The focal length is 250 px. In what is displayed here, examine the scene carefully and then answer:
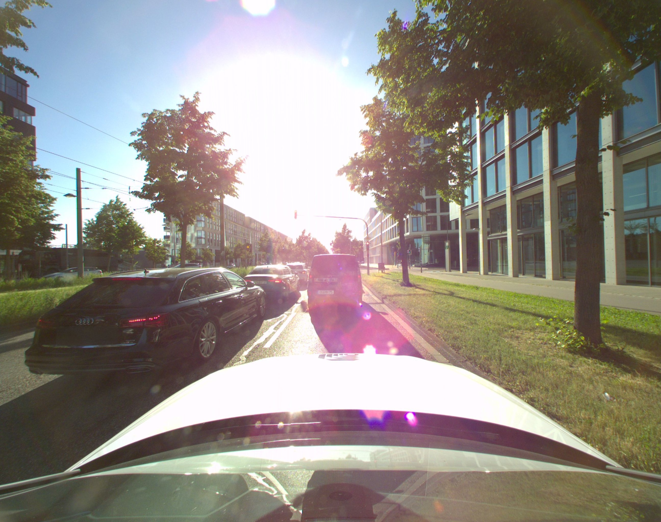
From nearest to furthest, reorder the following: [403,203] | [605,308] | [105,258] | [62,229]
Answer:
[605,308], [403,203], [62,229], [105,258]

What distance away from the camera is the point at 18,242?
24351mm

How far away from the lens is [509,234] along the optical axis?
20.8 meters

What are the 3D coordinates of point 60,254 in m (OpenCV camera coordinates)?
(-33.32, -0.59, 30.01)

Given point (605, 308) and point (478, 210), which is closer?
point (605, 308)

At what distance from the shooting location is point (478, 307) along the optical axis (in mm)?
7418

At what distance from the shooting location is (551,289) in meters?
12.3

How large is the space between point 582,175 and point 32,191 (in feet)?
80.6

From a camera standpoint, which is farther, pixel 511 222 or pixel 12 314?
pixel 511 222

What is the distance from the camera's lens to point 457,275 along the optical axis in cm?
2409

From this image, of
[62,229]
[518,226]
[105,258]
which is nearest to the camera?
[518,226]

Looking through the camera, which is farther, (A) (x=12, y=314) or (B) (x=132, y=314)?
(A) (x=12, y=314)

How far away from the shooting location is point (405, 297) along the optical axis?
918 cm

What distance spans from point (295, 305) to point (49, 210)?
3379 centimetres

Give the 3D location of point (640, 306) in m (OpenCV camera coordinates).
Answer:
(9.41, 1.43, 7.62)

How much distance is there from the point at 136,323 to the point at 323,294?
5.04m

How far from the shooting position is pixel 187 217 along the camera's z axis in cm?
1400

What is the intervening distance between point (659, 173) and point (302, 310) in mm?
19701

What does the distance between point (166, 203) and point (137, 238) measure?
1510 centimetres

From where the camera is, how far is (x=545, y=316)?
6.11 m

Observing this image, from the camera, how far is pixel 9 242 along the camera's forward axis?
73.0 ft

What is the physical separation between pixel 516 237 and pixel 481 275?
431 cm

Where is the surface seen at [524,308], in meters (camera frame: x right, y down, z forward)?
(5.42, 1.37, 7.08)
